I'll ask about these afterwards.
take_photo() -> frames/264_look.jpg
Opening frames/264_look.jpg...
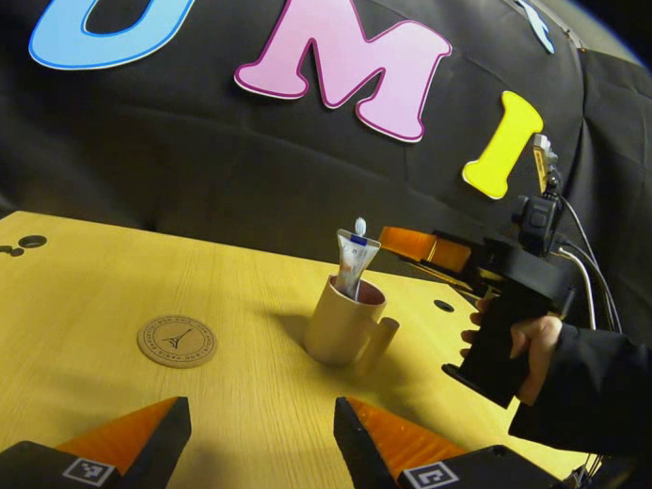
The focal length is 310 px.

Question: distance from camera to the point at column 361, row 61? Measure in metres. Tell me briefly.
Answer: Depth: 0.429 m.

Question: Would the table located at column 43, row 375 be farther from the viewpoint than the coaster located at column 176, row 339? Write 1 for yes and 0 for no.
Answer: 0

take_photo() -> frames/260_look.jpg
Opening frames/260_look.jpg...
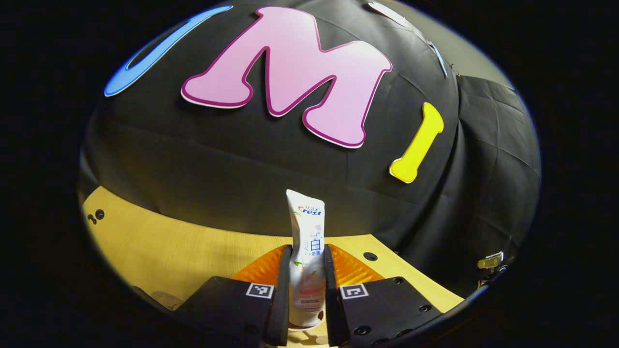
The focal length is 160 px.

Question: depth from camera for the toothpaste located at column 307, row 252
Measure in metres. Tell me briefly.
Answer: Around 0.116 m.

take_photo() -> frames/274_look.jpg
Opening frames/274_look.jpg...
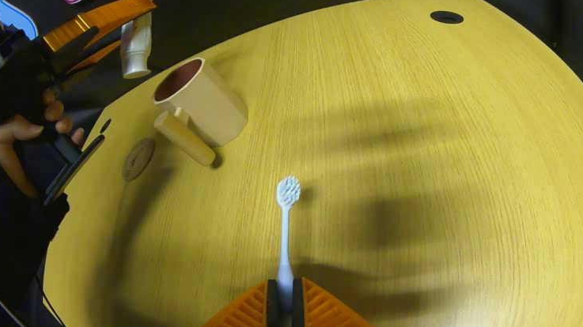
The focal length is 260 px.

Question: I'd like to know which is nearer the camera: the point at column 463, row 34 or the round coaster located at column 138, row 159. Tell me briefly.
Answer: That's the point at column 463, row 34.

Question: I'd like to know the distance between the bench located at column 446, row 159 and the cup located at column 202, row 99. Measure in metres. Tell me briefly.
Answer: It comes to 0.252 m.

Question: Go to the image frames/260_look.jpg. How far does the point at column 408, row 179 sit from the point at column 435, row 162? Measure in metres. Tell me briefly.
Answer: approx 0.184 m

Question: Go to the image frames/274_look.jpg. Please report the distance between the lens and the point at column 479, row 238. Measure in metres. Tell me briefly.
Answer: Maybe 0.150 m.

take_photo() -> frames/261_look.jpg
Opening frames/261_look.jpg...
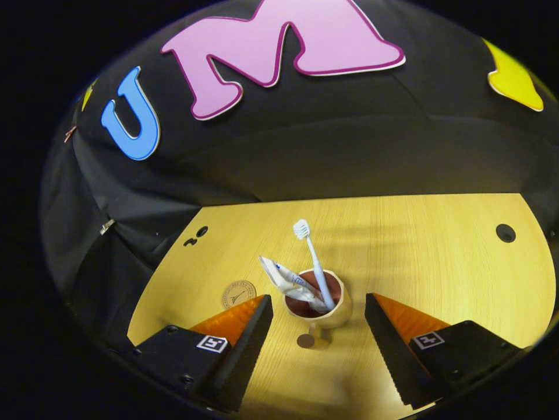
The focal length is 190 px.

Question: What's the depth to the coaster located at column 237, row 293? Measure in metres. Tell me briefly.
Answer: 0.350 m or so.

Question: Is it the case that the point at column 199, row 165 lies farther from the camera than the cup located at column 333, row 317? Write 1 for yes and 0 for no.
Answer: 1

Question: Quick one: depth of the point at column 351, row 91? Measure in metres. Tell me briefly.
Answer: Approximately 0.200 m.

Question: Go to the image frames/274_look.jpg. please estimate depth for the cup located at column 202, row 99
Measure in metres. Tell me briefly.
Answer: The cup located at column 202, row 99 sits about 0.258 m away.

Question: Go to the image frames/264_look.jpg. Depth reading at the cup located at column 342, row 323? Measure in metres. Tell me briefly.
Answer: It's 0.318 m away.

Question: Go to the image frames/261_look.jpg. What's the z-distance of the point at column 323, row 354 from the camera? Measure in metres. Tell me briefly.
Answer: That's 0.191 m.

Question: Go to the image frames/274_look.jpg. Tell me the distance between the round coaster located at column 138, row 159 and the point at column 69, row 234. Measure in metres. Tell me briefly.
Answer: I'd say 0.318 m.

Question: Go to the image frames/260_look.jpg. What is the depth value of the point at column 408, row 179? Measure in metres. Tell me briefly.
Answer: Roughly 0.425 m from the viewpoint.

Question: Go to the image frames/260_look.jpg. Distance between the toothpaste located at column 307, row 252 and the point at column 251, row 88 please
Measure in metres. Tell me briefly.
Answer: My estimate is 0.260 m.

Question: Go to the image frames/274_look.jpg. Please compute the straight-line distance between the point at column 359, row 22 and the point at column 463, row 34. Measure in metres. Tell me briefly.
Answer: About 0.169 m.

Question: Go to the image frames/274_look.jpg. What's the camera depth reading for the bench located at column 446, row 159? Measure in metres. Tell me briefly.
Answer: Estimated at 0.193 m.

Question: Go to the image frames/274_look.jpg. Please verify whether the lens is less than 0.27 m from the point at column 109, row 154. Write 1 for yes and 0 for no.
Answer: 0

